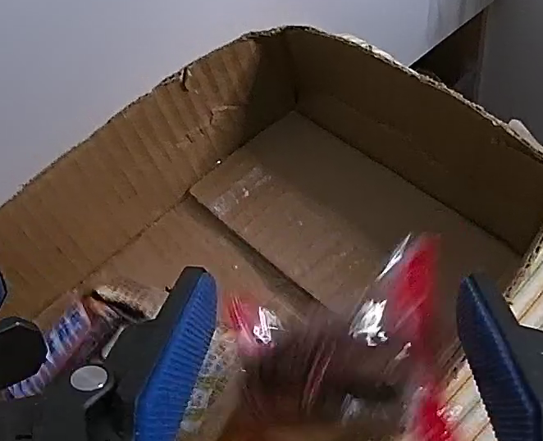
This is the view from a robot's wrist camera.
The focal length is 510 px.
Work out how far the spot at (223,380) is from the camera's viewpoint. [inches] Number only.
7
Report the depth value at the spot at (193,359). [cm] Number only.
11
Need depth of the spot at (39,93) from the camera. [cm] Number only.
26
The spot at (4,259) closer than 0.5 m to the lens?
yes
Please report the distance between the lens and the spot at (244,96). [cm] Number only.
26
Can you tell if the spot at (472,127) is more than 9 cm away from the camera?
yes
